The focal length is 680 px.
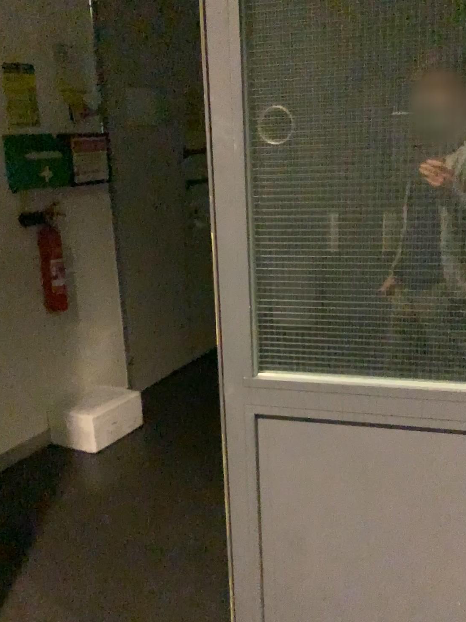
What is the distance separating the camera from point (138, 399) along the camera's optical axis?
4.04 m

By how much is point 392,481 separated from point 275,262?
0.50 meters

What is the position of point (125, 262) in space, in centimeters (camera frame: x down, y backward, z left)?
(-29, -400, 63)

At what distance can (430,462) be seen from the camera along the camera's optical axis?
133 centimetres

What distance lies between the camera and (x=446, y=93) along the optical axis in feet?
3.82

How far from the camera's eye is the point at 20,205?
322 cm

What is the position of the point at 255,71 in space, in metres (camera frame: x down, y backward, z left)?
(-0.44, -1.25, -0.04)

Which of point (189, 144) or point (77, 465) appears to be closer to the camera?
point (77, 465)

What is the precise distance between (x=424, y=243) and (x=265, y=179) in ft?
1.05

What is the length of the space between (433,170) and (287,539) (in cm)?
82

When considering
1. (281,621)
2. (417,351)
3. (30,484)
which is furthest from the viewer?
(30,484)

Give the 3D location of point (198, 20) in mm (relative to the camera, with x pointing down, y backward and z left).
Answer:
(-519, -1227, 61)

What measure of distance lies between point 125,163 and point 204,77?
279cm

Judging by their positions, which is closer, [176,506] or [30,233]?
[176,506]

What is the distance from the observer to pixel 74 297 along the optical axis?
3.66m

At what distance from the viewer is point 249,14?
122 centimetres

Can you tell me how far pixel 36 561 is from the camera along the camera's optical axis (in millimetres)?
2540

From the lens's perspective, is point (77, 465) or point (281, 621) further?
point (77, 465)

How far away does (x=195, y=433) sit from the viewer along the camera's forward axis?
3.58m

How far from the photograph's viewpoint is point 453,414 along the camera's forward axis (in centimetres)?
129

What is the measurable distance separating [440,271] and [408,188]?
6.4 inches

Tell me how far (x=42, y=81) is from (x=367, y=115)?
2.50 metres

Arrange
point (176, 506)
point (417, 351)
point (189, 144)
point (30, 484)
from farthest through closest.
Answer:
point (189, 144), point (30, 484), point (176, 506), point (417, 351)
